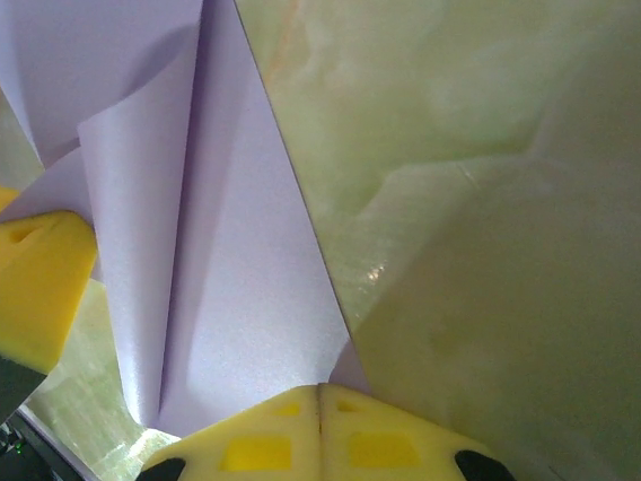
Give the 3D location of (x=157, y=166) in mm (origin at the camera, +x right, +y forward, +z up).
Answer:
(-31, 83, 14)

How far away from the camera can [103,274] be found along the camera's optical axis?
0.350 feet

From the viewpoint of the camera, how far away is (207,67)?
7.6 cm

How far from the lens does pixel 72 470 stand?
1.214ft

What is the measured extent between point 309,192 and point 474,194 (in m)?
0.028

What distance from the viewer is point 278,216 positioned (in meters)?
0.080

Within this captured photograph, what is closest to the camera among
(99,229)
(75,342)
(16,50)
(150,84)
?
(150,84)

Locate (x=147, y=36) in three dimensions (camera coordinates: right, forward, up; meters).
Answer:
(-0.032, 0.080, 0.038)

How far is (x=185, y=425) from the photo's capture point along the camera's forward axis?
14.3 centimetres

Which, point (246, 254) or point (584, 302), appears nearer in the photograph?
point (584, 302)

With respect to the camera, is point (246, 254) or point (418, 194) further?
point (246, 254)

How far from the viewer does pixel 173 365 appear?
5.10 inches

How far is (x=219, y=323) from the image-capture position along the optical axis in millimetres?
106

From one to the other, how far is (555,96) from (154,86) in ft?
0.199

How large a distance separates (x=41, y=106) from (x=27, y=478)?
0.424 meters

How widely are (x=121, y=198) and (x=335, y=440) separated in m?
0.060

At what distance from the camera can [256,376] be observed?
0.350 feet

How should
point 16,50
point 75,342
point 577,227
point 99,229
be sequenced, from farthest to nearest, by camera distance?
point 75,342
point 16,50
point 99,229
point 577,227

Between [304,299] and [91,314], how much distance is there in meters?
0.124

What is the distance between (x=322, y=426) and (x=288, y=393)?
1.5 cm

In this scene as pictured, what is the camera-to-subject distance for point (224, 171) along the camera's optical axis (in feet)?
0.274

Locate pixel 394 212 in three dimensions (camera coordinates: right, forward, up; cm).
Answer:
(1.1, 6.5, 0.4)

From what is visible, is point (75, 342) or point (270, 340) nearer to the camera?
point (270, 340)
